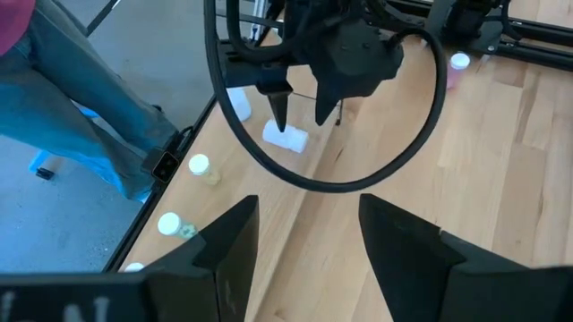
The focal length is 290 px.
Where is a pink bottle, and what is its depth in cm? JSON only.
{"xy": [458, 63], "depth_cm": 44.3}
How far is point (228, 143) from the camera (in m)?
0.454
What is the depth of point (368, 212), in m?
0.101
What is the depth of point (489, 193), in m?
0.421
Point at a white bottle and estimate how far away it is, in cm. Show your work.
Pixel: (291, 139)
Edges: (264, 128), (305, 143)
Apparent size = √((305 - 264)² + (143 - 128)²) = 44 px
True size ≈ 6.5 cm
Distance = focal length · true size / apparent size = 290 · 6.5 / 44 = 42.8 cm
